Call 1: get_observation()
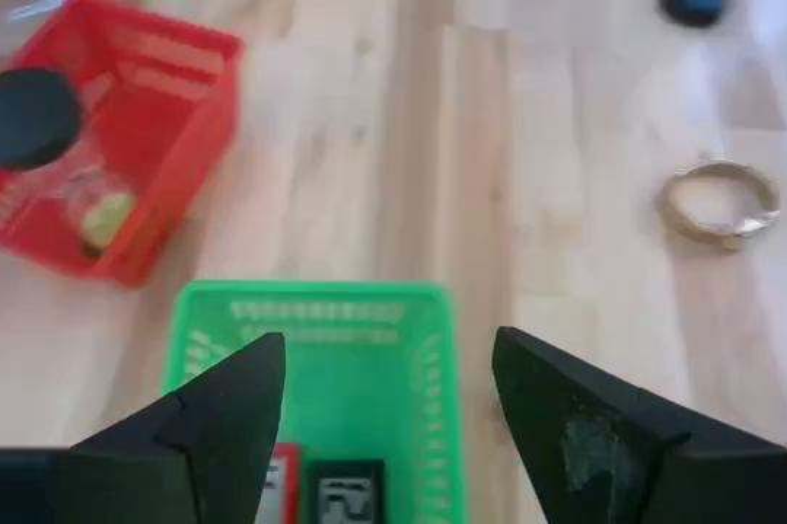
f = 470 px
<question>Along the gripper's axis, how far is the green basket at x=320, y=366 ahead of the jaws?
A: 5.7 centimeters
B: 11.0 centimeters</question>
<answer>B</answer>
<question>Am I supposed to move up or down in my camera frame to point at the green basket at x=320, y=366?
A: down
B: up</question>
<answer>A</answer>
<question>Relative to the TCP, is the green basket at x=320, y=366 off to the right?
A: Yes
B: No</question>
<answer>B</answer>
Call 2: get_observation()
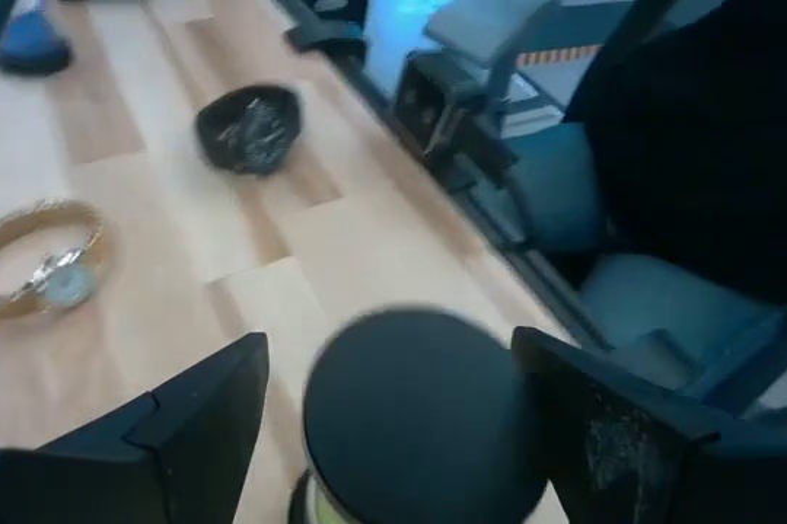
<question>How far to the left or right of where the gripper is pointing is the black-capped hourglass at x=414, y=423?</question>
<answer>right 0.1 centimeters</answer>
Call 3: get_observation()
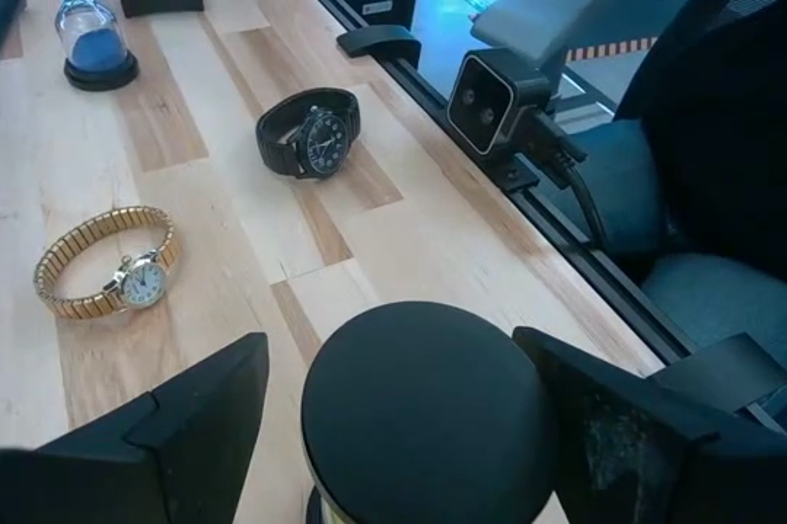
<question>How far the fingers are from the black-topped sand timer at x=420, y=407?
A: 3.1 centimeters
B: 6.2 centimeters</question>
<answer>A</answer>
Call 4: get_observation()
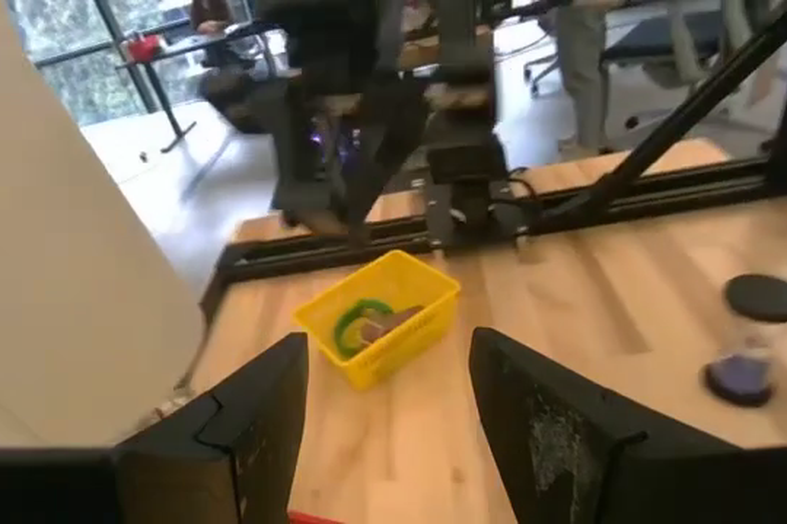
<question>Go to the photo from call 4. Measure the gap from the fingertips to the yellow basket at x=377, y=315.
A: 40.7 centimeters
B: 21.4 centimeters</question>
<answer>A</answer>
